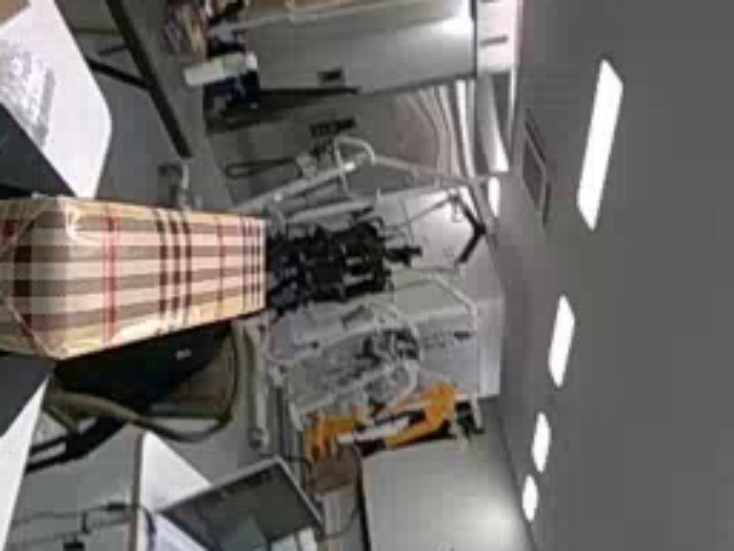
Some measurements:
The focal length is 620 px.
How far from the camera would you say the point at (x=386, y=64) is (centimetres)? Roughly 568.6 centimetres from the viewpoint.
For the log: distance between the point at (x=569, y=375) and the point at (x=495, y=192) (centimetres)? Looks like 238.0 centimetres.
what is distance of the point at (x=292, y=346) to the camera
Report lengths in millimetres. Estimated at 5275 millimetres.
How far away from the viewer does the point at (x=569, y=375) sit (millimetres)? Estimated at 5989 millimetres.
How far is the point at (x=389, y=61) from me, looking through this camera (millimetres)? The camera is 5693 millimetres from the point at (x=389, y=61).
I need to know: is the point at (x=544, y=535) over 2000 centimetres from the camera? No
